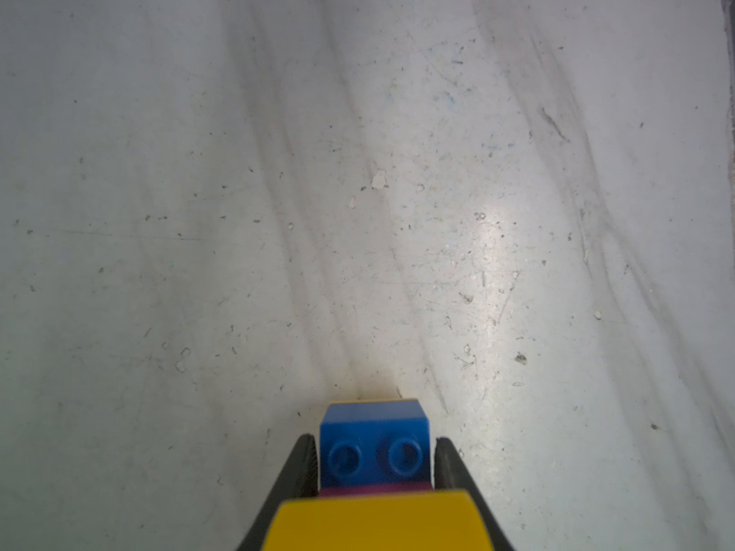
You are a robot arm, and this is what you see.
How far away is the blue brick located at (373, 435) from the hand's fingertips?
approximately 0.3 in
